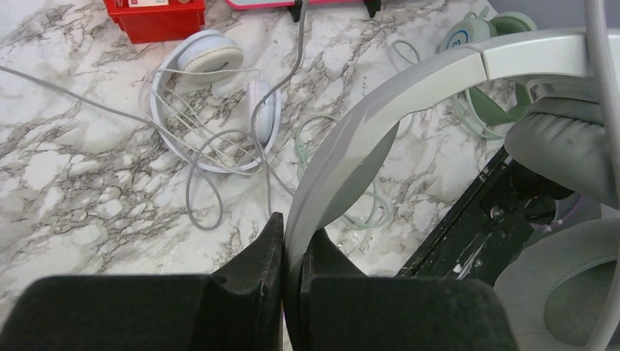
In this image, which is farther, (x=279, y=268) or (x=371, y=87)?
(x=371, y=87)

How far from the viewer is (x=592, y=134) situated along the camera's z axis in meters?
0.09

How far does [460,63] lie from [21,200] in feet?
1.71

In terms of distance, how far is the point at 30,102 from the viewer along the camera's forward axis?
1.386 feet

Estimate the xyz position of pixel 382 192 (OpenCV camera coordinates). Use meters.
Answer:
(0.115, 0.023, 0.531)

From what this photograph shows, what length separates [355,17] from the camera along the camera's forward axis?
58.5 centimetres

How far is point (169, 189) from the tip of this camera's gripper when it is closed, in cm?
35.6

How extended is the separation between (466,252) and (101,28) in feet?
2.24

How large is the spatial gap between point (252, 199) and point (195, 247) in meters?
0.10

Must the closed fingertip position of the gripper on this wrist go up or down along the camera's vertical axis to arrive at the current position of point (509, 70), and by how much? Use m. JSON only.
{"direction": "up", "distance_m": 0.048}

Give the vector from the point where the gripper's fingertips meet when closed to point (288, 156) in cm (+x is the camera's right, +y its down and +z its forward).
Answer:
(-3.2, -5.5, 35.2)

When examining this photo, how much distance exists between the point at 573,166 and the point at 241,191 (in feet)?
1.38

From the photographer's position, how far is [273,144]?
451 millimetres

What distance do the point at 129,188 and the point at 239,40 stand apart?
0.29m

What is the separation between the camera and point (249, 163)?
0.46 meters

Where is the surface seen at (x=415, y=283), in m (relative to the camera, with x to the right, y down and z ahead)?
(0.011, 0.011, 0.033)

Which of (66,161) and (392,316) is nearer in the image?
(392,316)

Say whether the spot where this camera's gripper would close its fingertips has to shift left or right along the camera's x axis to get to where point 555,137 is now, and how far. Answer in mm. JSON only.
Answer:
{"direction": "right", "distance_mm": 83}

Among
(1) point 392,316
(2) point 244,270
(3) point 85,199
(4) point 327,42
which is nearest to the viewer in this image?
(1) point 392,316

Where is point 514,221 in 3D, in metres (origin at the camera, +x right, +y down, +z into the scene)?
(0.374, 0.078, 0.583)

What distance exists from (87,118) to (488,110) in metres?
0.66

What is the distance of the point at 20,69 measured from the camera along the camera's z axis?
1.403 ft

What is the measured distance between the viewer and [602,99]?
87mm

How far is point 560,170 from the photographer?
9.9cm

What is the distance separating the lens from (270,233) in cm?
11.1

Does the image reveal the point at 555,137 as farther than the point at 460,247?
No

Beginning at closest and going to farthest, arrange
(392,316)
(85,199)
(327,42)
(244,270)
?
(392,316) < (244,270) < (85,199) < (327,42)
